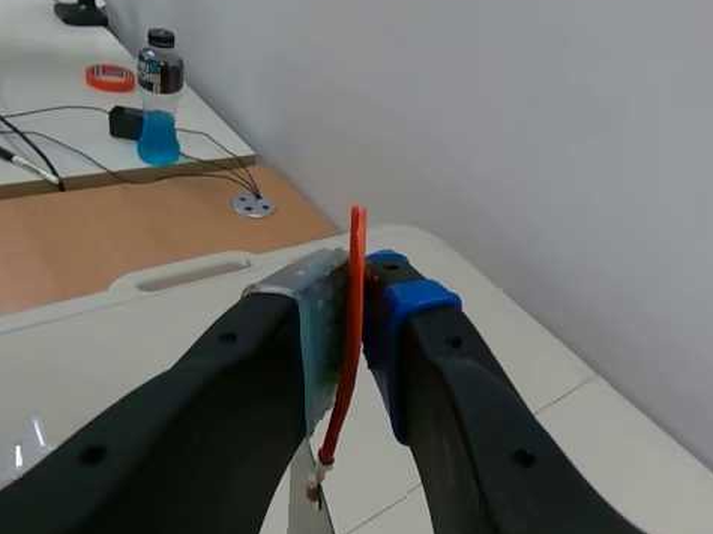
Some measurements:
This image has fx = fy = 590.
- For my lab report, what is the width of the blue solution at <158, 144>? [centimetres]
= 6.2
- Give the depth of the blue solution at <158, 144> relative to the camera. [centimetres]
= 100.5
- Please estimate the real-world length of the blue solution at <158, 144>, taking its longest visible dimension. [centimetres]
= 8.9
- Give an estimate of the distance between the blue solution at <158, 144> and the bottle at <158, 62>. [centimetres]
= 15.2
